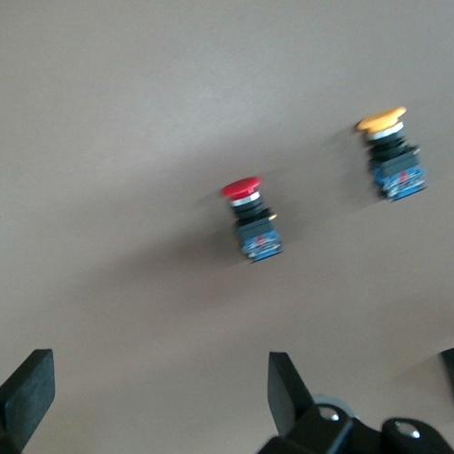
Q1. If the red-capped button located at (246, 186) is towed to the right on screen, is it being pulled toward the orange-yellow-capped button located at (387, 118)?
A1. yes

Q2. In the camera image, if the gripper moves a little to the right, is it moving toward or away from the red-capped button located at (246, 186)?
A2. toward

